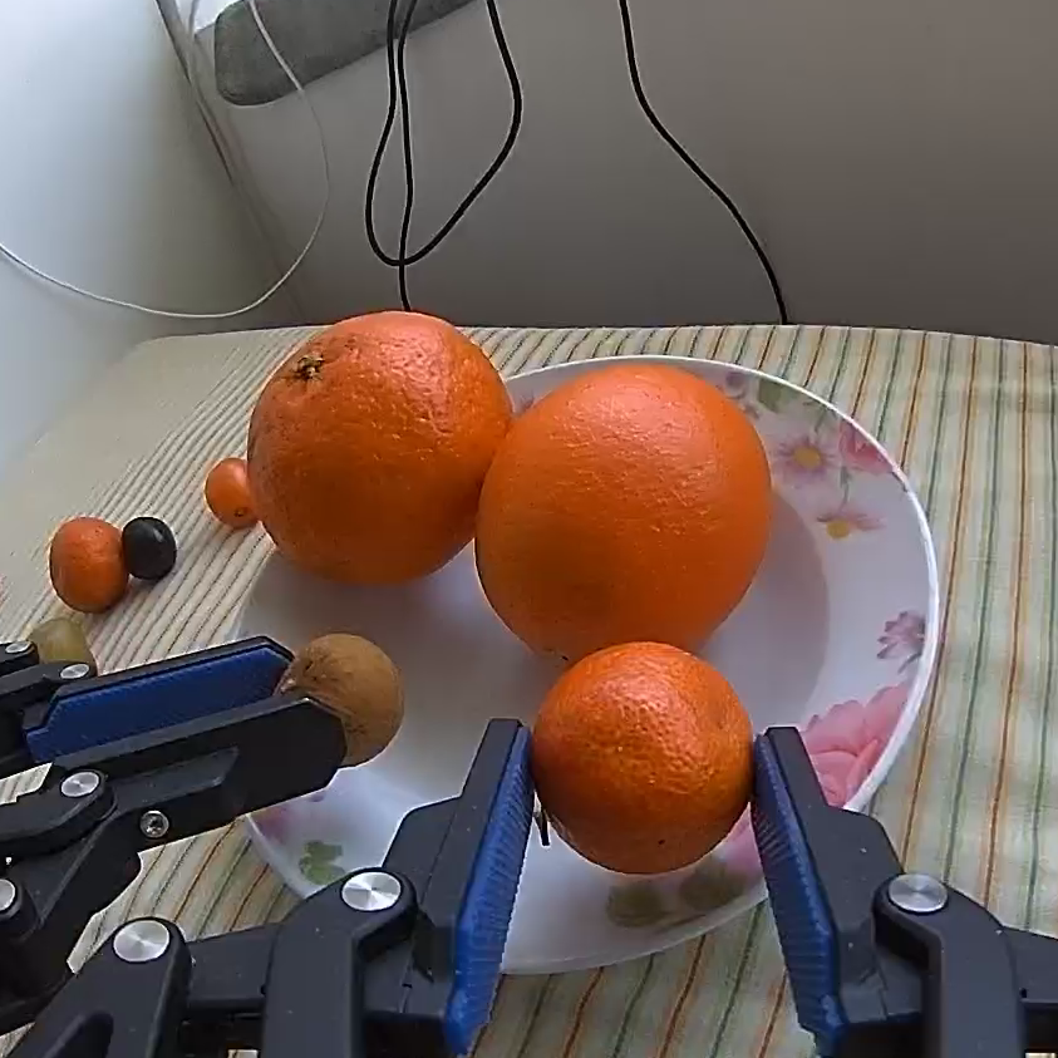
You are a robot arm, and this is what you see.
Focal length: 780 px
[request] If a tracker's offset is estimated x minus true x (rightward positive), and it put the estimate on the small brown round fruit seen at (359, 697) when the truth was the small mandarin seen at (644, 757), is the offset positive or negative?
[reply] Negative.
[request] In the camera image, which one lacks the other on its right side: the small mandarin seen at (644, 757) or the small brown round fruit seen at (359, 697)?
[reply] The small mandarin.
[request] Tapping the white flowered plate seen at (880, 562) on its left edge sends it which way, toward the centre or away from the centre of the image?
[reply] Away from the centre.
